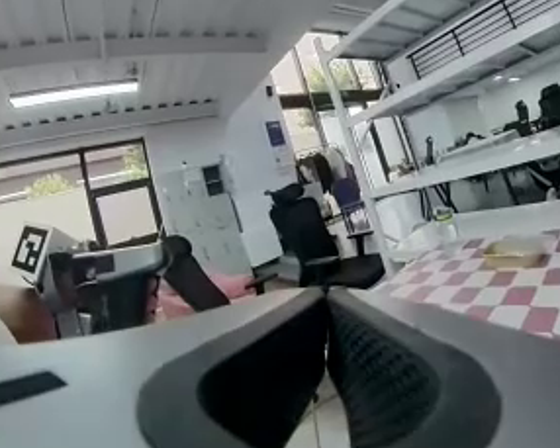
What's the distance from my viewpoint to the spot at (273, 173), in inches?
194.5in
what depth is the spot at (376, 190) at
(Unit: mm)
1528mm
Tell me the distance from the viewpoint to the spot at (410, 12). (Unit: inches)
45.2in
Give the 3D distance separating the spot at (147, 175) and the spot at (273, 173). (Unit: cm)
199.3cm
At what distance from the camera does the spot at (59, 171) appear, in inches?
150.8in
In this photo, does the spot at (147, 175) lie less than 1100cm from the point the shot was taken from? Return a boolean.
true
